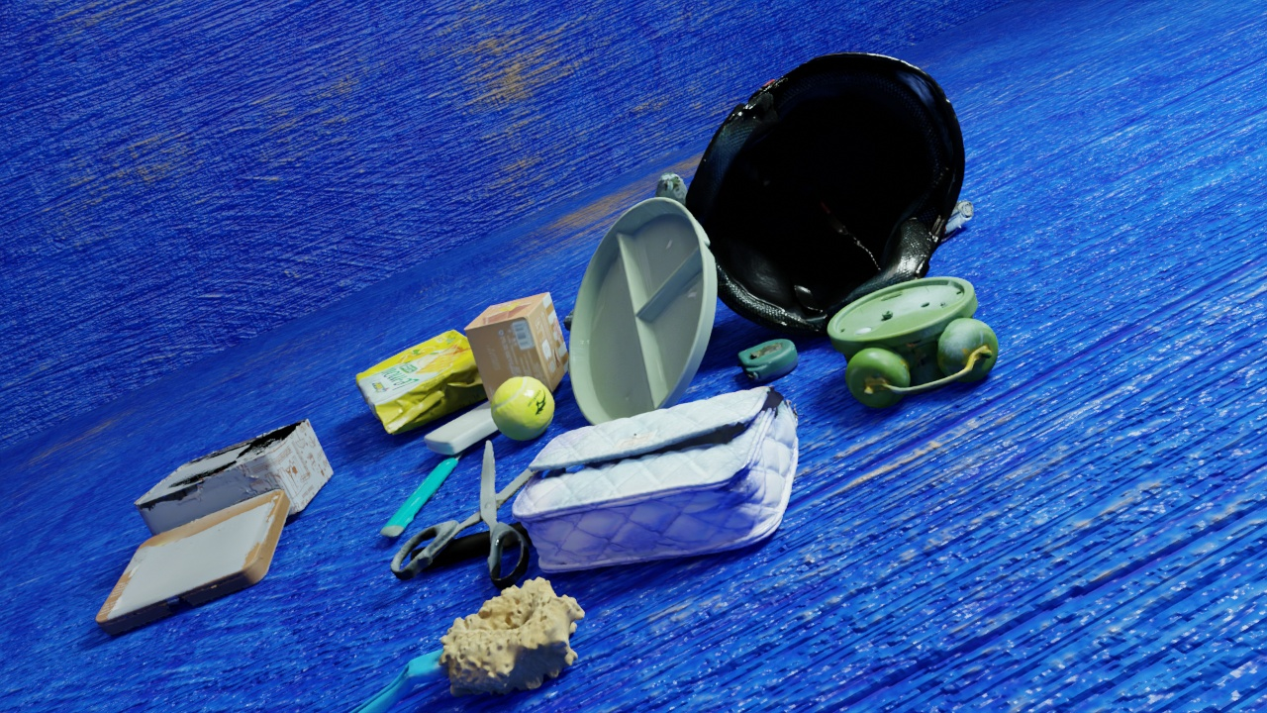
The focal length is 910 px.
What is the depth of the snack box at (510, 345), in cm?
102.8
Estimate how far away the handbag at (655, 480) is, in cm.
65.5
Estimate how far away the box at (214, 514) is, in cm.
97.8
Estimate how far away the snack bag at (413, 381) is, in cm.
118.6
